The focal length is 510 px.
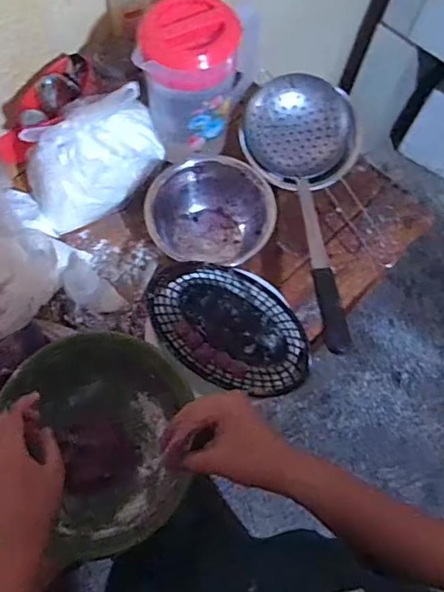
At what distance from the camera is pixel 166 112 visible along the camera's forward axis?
72.2 centimetres

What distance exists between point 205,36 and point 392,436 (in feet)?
4.027

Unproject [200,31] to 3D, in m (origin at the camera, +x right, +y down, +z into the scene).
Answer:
(-0.028, -0.326, 0.615)

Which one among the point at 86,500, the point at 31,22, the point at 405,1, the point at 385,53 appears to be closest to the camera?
the point at 86,500

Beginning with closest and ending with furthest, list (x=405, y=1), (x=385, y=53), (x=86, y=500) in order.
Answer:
(x=86, y=500), (x=405, y=1), (x=385, y=53)

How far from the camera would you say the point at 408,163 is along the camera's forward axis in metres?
1.843

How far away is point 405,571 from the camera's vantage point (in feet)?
1.313

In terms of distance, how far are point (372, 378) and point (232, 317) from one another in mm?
993

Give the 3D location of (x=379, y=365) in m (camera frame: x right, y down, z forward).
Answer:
(0.449, 0.198, 1.556)

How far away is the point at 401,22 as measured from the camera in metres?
1.442

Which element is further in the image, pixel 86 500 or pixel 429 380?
pixel 429 380

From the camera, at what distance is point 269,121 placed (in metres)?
0.789

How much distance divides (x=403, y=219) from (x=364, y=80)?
1055 millimetres

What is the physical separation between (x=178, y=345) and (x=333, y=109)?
43.4 centimetres

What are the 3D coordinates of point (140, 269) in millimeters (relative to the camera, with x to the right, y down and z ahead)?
(-124, -41, 748)

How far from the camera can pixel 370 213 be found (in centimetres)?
81.1

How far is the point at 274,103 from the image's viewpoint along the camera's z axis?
786 mm

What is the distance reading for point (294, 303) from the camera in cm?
74.6

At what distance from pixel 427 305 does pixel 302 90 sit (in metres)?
1.056

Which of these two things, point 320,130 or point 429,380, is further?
point 429,380

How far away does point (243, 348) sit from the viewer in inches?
25.73

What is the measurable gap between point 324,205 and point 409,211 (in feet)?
0.416

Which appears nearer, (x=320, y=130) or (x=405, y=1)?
(x=320, y=130)
